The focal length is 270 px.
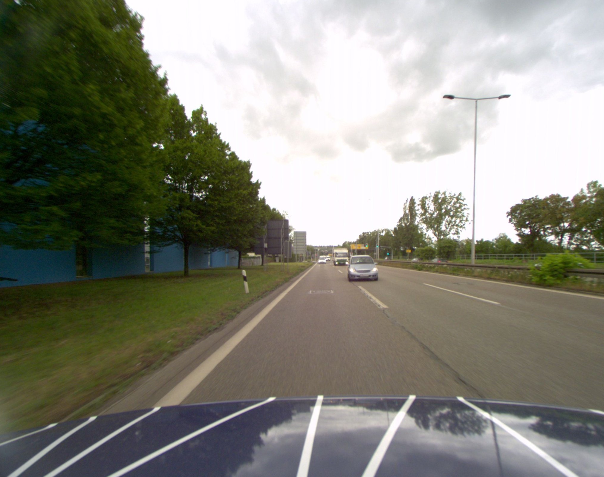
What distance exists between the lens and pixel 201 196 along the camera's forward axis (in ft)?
70.4

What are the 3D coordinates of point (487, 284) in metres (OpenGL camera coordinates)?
(9.00, -2.25, -12.41)

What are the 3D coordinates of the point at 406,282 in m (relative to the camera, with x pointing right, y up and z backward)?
(5.93, -2.52, -14.83)

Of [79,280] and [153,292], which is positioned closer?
[153,292]

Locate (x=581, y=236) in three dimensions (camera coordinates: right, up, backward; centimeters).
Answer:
(4387, 32, -3968)

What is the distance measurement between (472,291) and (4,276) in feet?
70.2

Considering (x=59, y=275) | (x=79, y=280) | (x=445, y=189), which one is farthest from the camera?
(x=445, y=189)

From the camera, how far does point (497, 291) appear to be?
10430 millimetres

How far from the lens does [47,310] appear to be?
8.82 metres

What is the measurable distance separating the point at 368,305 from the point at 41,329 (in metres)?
8.34

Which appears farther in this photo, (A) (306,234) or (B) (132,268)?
(A) (306,234)

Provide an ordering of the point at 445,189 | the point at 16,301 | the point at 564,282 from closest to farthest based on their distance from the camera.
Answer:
the point at 564,282
the point at 16,301
the point at 445,189

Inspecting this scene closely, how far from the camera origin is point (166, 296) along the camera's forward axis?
1109 cm

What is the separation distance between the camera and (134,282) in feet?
57.0

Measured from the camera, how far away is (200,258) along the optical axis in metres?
34.2

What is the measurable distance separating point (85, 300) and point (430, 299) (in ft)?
41.5

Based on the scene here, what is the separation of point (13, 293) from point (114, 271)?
800 cm

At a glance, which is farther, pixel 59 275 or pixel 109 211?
pixel 59 275

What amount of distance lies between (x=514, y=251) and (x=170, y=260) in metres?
55.7

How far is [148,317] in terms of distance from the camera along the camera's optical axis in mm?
7675

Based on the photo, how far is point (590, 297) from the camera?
8.14m

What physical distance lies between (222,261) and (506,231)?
188 ft

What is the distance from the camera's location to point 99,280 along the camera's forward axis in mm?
19302
